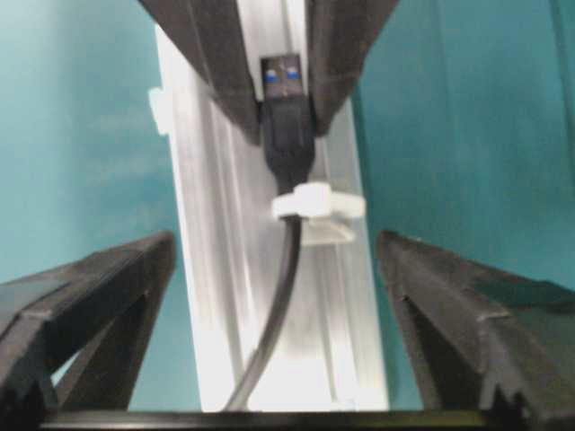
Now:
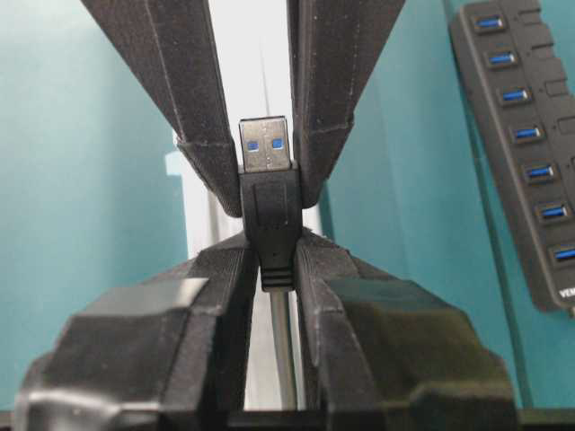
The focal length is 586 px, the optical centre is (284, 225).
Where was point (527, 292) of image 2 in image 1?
out of view
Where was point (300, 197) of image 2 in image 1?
moved
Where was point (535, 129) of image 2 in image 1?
out of view
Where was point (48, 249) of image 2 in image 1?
out of view
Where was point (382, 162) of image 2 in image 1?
out of view
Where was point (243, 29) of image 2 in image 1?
out of view
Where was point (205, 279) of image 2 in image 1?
on the gripper
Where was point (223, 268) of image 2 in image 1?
on the gripper
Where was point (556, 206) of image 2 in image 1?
out of view
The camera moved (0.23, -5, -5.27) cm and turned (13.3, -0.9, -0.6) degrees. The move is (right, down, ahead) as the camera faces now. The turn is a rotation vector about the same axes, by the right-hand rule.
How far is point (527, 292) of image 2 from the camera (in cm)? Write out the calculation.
Same point in image 1: out of view, so can't triangulate
Depth ~ 28.5 cm
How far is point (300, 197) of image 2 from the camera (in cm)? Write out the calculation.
Same point in image 1: it moved, so can't triangulate
Depth ~ 13.9 cm
